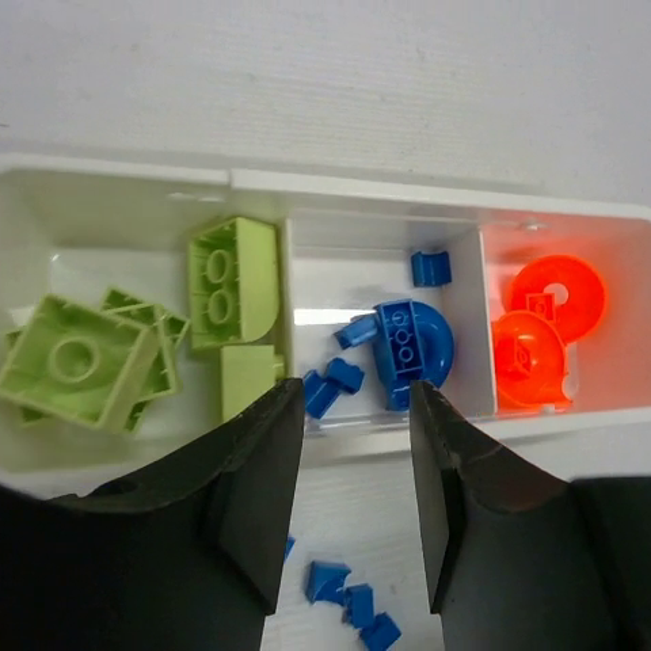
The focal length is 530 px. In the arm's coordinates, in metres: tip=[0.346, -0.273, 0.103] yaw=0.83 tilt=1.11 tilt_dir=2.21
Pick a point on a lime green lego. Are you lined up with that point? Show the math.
Lime green lego: pixel (235, 254)
Spot straight below the gripper: (294, 405)
Error right in the picture: about -0.031 m
Error up in the picture: about 0.056 m
Picture right, in the arm's axes = (cos(yaw), sin(yaw)) = (cos(0.83), sin(0.83)) = (0.675, 0.738)
Picture up, in the arm's axes = (-sin(yaw), cos(yaw)) = (-0.738, 0.675)
Move = error right * picture right + error up * picture up = -0.031 * (0.675, 0.738) + 0.056 * (-0.738, 0.675) = (-0.062, 0.015) m
Goal = tip + move = (0.346, -0.273) + (-0.062, 0.015) = (0.284, -0.258) m
Distance to move = sqrt((-0.062)^2 + 0.015^2) = 0.064 m
Lined up (within 0.02 m)? 0.064 >= 0.02, so no
